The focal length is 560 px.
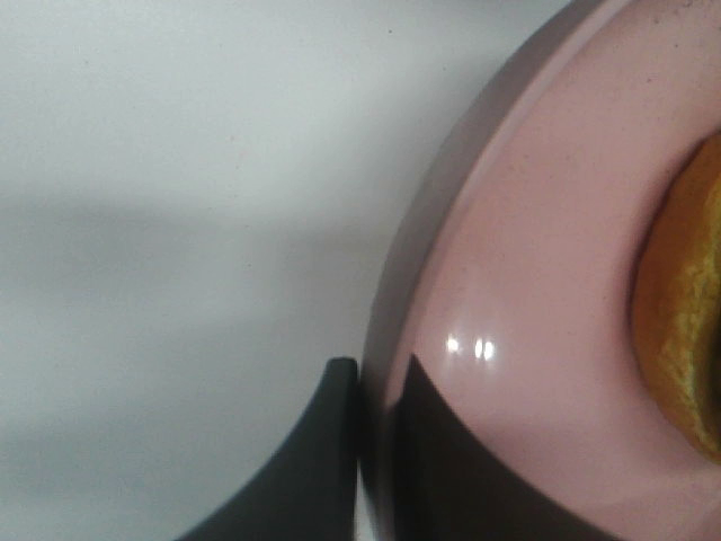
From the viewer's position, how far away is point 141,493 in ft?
0.647

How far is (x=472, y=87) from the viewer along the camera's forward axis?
8.41 inches

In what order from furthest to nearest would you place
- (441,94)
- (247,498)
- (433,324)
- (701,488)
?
(441,94) > (701,488) > (433,324) > (247,498)

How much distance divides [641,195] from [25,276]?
0.166 m

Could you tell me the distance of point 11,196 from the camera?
155 millimetres

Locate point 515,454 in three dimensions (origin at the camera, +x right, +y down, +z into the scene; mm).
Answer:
(37, 50, 138)

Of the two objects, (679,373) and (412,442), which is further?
(679,373)

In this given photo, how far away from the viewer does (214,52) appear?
0.168 m

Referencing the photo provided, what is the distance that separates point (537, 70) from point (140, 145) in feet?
0.395

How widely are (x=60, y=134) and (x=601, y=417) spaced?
163 mm

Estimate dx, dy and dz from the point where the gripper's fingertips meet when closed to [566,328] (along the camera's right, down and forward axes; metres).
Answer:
(0.050, -0.012, 0.018)

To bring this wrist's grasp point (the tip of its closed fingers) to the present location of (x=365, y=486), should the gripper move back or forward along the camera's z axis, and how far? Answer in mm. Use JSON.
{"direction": "back", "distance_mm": 20}

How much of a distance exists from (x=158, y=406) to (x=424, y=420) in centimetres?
13.3

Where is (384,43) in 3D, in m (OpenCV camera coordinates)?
(0.008, -0.070, 0.192)

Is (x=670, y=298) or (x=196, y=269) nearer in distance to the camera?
(x=670, y=298)

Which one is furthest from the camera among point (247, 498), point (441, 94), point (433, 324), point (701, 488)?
point (441, 94)

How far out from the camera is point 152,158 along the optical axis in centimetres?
16.9

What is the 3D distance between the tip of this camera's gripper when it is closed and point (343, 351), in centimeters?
9.9

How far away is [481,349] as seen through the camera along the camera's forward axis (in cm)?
12.9

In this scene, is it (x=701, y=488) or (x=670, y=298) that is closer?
(x=670, y=298)

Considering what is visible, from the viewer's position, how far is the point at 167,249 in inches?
7.01

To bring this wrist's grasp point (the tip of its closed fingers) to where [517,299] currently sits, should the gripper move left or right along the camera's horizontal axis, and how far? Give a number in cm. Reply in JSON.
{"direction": "right", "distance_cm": 3.6}

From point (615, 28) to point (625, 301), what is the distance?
0.067 m

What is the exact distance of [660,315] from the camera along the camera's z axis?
5.41 inches

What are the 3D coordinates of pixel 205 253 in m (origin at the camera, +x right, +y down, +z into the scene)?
(-0.051, 0.001, 0.184)

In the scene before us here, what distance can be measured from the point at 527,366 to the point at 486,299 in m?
0.023

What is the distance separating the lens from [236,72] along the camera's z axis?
6.80 inches
